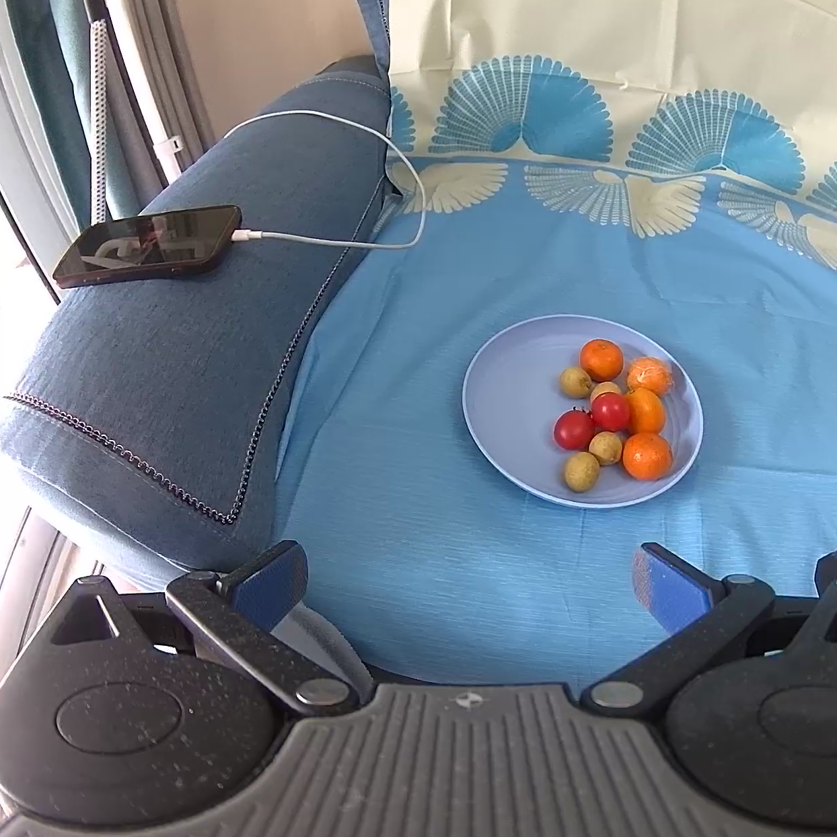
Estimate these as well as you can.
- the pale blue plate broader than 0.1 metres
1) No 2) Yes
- 2
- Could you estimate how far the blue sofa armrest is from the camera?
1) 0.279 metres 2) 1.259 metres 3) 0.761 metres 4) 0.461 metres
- 1
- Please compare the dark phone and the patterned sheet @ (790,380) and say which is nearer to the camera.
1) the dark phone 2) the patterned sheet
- 1
